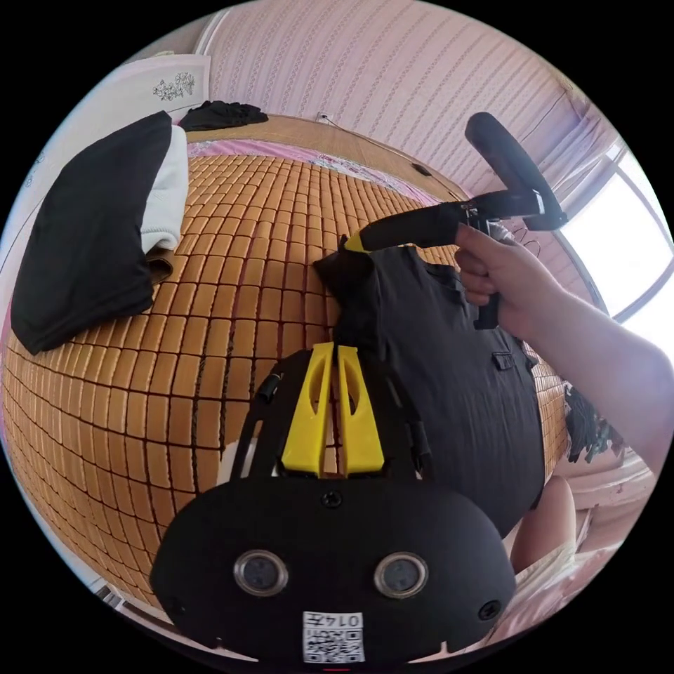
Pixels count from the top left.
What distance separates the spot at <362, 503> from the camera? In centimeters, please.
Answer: 4
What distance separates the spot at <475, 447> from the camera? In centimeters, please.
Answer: 20
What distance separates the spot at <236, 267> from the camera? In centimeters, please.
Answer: 19
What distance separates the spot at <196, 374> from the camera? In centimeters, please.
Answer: 14
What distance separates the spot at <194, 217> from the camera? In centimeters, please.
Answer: 20
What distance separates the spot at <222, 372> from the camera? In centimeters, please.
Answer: 15
